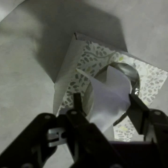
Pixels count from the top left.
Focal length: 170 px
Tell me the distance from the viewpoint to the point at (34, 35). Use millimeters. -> 303mm
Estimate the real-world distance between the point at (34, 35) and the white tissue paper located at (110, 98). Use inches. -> 8.1in
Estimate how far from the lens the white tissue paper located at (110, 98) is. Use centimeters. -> 16.5cm
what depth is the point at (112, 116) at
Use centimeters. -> 16.3cm
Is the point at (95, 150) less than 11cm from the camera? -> yes
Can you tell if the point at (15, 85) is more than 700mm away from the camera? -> no
